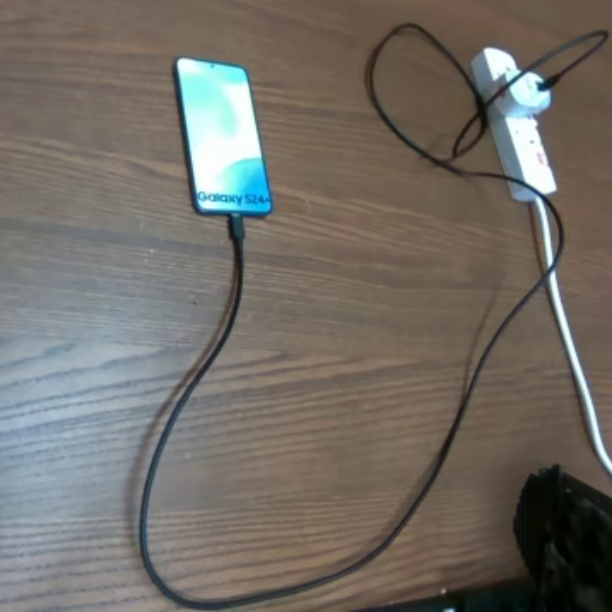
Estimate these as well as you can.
How far forward, along the gripper's axis, is the phone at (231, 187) from the tips of the jaws? Answer: 16.4 inches
